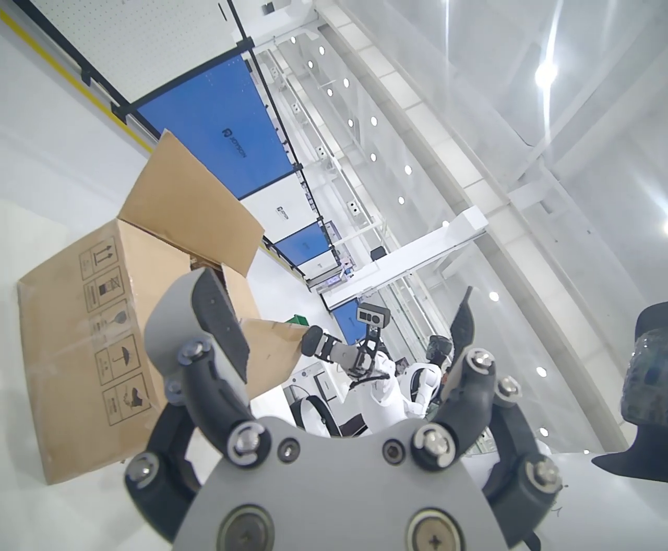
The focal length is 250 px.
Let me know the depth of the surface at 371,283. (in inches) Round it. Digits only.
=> 243
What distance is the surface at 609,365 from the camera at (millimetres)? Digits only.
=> 3946
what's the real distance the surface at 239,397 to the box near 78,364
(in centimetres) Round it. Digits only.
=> 28
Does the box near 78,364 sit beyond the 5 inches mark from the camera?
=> yes
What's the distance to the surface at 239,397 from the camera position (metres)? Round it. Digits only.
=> 0.07
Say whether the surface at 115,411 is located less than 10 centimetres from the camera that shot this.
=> no
